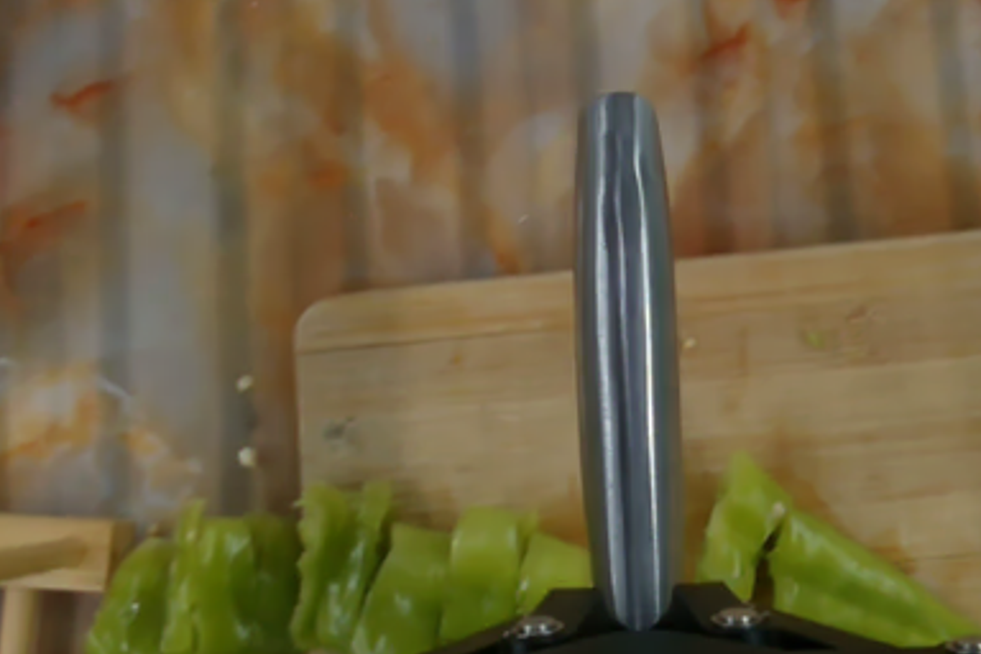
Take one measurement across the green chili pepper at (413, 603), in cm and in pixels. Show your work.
Actual size ≈ 2.1 cm
Opposite edges: (369, 594), (439, 609)
Size in the image = √((439 - 369)² + (609 - 594)²) = 72 px
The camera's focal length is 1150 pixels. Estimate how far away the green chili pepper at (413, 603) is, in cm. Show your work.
Distance = focal length · actual size / size in the image = 1150 · 2.1 / 72 = 33.5 cm
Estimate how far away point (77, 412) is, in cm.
38.1
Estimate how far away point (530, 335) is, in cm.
36.0
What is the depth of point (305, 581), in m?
0.34
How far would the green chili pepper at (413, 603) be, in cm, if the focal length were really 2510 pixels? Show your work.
Distance = focal length · actual size / size in the image = 2510 · 2.1 / 72 = 73.2 cm
